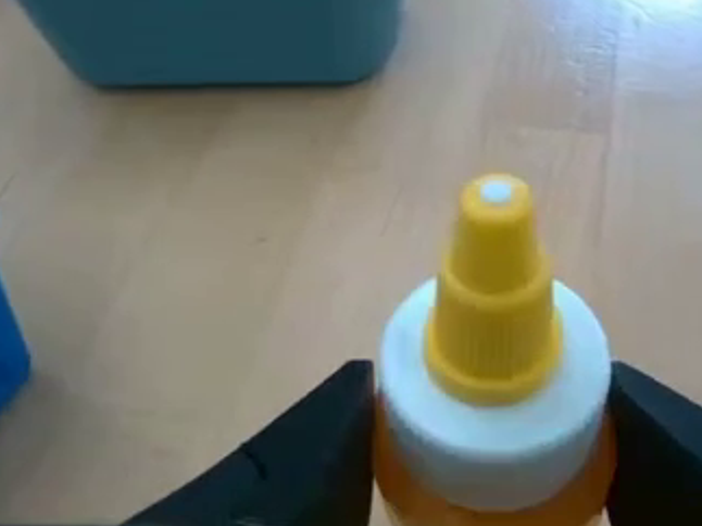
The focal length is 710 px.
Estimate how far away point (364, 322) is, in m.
0.203
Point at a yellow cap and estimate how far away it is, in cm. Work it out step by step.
Pixel: (494, 320)
Endpoints: (493, 174), (493, 403)
Size in pixels = 403 - 174 = 229 px
Actual size ≈ 2.6 cm
Depth = focal length · actual size / size in pixels = 710 · 2.6 / 229 = 8.1 cm
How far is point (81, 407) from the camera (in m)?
0.191
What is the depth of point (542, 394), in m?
0.082
